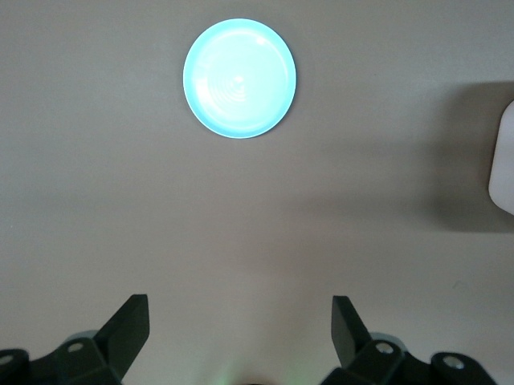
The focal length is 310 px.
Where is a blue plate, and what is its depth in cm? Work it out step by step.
Location: (239, 78)
Opposite edges: (198, 37), (281, 120)
Apparent span = √((281 − 198)² + (120 − 37)²) = 117 px
Physical span ≈ 18.8 cm
Distance = focal length × physical span / apparent span = 310 × 18.8 / 117 = 49.8 cm
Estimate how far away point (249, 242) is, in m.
0.595
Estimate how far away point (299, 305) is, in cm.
62.3
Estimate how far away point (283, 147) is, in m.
0.545
